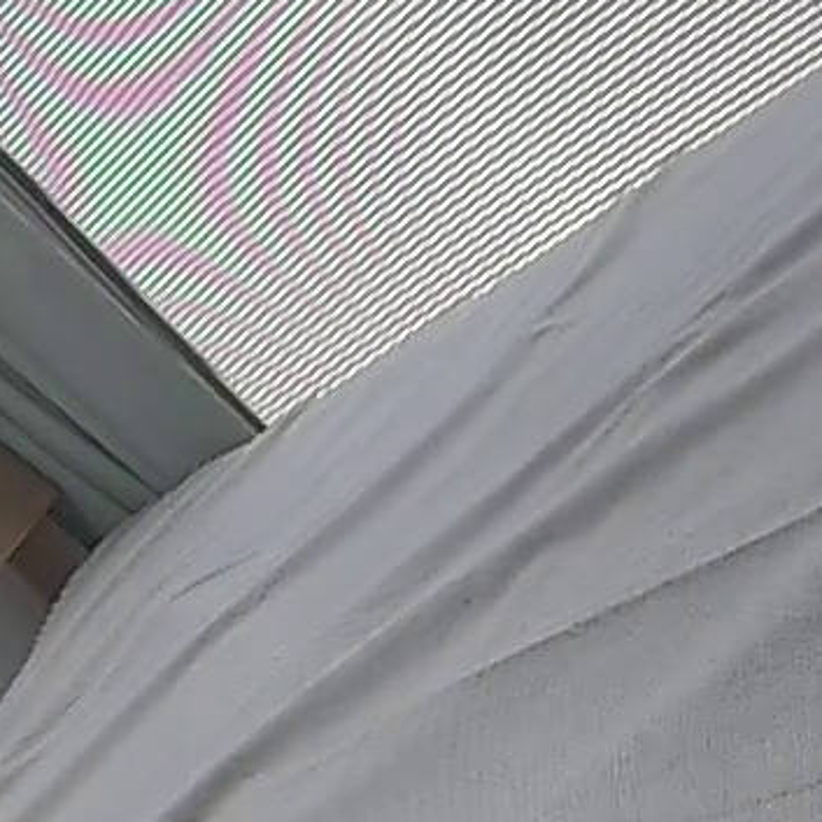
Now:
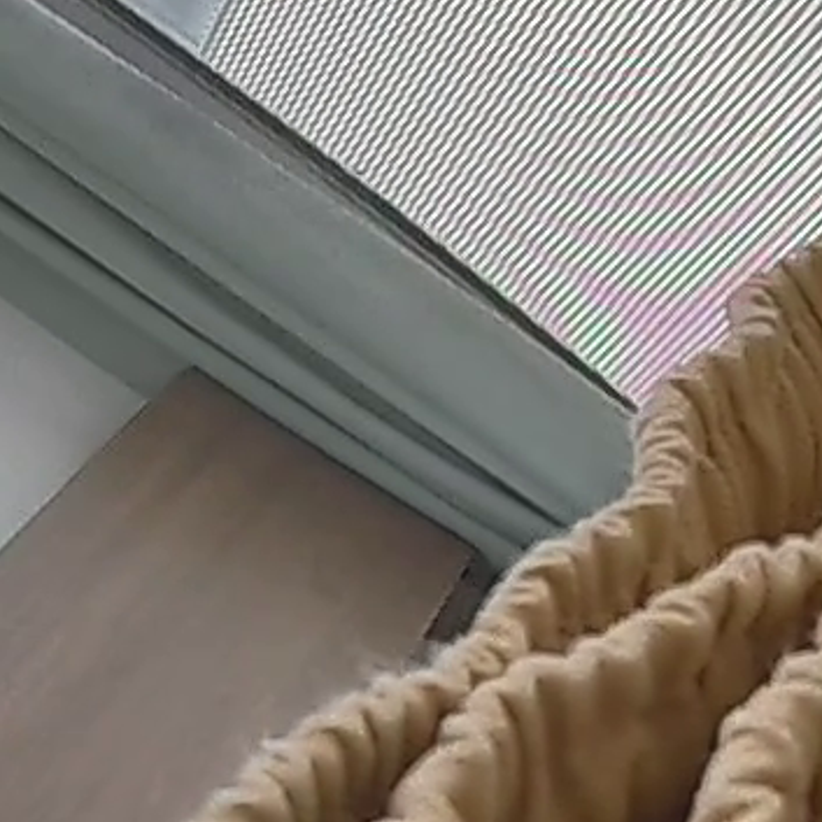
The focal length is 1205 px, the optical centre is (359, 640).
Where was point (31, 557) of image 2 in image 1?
out of view
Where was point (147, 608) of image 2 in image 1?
out of view
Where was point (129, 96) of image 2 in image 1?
out of view
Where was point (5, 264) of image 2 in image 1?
out of view
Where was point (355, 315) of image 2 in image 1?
out of view
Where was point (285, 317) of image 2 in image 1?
out of view
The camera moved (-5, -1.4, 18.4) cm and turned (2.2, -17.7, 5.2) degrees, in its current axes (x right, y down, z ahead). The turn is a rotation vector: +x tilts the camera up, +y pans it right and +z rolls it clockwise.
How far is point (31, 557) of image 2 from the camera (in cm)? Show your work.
Same point in image 1: out of view, so can't triangulate
Depth by eye ≈ 114.3 cm
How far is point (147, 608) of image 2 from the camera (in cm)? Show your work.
Same point in image 1: out of view, so can't triangulate
Depth by eye ≈ 116.9 cm
